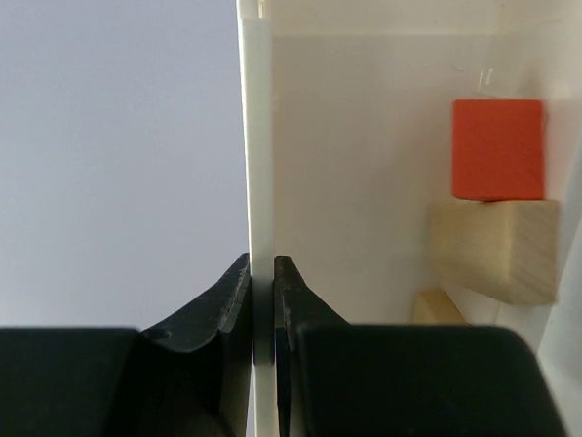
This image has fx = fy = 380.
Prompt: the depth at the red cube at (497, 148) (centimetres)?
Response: 16.3

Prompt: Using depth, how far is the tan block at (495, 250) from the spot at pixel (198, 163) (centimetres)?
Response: 49.1

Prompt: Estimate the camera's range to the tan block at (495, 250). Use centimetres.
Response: 16.3

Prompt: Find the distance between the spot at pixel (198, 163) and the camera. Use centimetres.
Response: 58.5

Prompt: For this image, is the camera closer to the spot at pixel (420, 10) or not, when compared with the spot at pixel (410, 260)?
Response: yes

